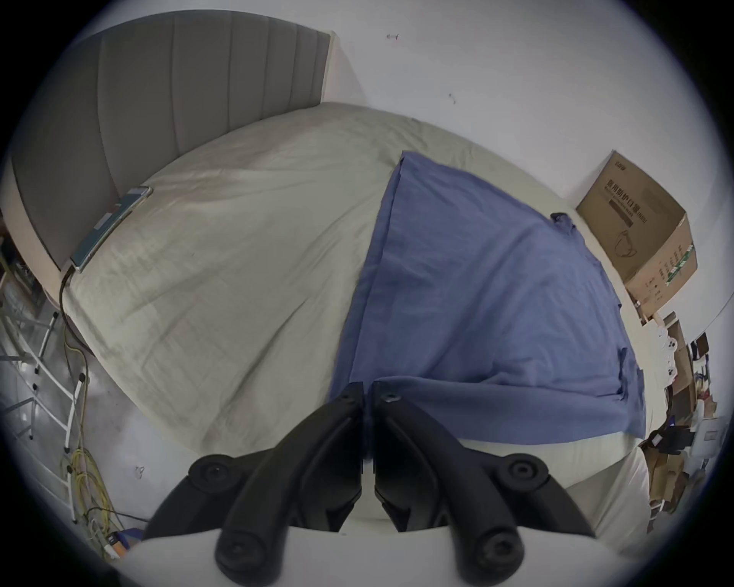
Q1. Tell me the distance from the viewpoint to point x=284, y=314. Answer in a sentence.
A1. Point x=284, y=314 lies at roughly 143 mm from the camera.

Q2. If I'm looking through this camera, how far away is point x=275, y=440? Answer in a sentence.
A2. From where the picture was taken, point x=275, y=440 is about 98 mm away.

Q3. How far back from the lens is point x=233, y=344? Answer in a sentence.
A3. Measured from the camera, point x=233, y=344 is 123 mm away.

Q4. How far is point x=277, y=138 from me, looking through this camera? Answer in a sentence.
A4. The distance from the camera to point x=277, y=138 comes out to 339 mm.

